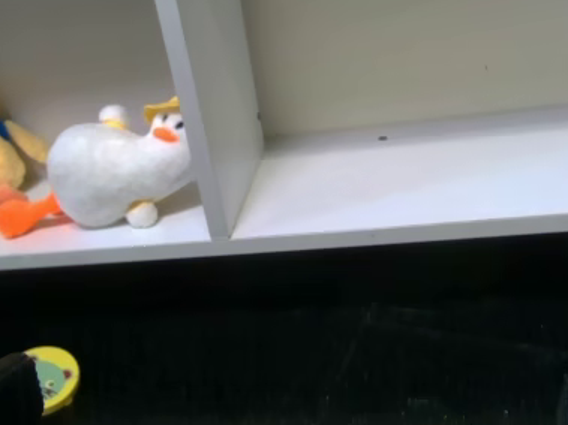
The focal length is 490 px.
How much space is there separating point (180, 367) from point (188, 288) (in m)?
0.096

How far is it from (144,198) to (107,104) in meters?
0.156

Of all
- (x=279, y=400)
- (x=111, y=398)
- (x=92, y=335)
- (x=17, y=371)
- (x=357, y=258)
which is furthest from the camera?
(x=357, y=258)

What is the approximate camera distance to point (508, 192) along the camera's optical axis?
0.326 meters

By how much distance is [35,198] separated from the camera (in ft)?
1.400

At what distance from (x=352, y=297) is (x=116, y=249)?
0.604 ft

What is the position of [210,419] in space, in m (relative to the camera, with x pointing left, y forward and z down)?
(0.046, 0.305, 0.130)

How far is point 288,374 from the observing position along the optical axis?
0.329m

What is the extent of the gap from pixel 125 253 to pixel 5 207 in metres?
0.116

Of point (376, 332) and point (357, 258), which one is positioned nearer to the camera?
point (376, 332)

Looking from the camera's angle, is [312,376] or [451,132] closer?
[312,376]

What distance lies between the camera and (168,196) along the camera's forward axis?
39.0cm

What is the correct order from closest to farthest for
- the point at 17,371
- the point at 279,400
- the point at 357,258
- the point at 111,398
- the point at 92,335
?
the point at 17,371, the point at 279,400, the point at 111,398, the point at 92,335, the point at 357,258

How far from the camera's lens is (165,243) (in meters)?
0.329

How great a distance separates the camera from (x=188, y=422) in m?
0.305

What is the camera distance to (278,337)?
1.191 feet

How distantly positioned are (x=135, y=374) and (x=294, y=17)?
33.3 cm

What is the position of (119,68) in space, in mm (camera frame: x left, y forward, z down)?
(151, 446, -132)

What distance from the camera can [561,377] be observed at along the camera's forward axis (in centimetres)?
29.6

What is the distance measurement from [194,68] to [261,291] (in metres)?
0.205

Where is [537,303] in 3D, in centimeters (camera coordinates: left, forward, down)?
(-18.2, 35.5, 6.6)

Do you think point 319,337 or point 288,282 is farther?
point 288,282

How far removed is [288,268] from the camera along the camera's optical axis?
43.8 cm
